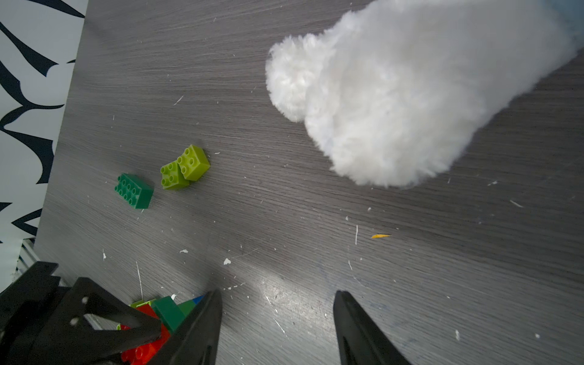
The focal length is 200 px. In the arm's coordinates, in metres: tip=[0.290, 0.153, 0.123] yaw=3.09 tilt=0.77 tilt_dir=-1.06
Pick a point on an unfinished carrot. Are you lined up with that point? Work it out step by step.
Unfinished carrot: pixel (168, 311)
Going straight down, the gripper lands at: (337, 260)
Offset right in the picture ≈ -0.155 m
Offset up in the picture ≈ -0.049 m
Picture right, in the arm's axes = (cos(yaw), sin(yaw)) = (cos(3.09), sin(3.09)) = (-0.999, 0.052)
Picture up, in the arm's axes = (-sin(yaw), cos(yaw)) = (-0.052, -0.999)
Move = offset right · picture right + offset up · picture up = -0.155 · (-0.999, 0.052) + (-0.049) · (-0.052, -0.999) = (0.157, 0.041) m
Target = tip + move = (0.290, 0.153) + (0.157, 0.041) = (0.447, 0.194) m
Length of the move = √(0.157² + 0.041²) = 0.162 m
Lined up (within 0.02 m)? 0.162 ≥ 0.02, so no
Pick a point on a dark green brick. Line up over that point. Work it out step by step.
Dark green brick: pixel (134, 190)
Going straight down, the gripper lands at: (337, 260)
Offset right in the picture ≈ -0.300 m
Offset up in the picture ≈ 0.076 m
Picture right, in the arm's axes = (cos(yaw), sin(yaw)) = (cos(3.09), sin(3.09)) = (-0.999, 0.052)
Picture up, in the arm's axes = (-sin(yaw), cos(yaw)) = (-0.052, -0.999)
Move = offset right · picture right + offset up · picture up = -0.300 · (-0.999, 0.052) + 0.076 · (-0.052, -0.999) = (0.296, -0.092) m
Target = tip + move = (0.290, 0.153) + (0.296, -0.092) = (0.586, 0.061) m
Length of the move = √(0.296² + (-0.092)²) = 0.310 m
Lined up before moving (within 0.02 m)? 0.310 ≥ 0.02, so no
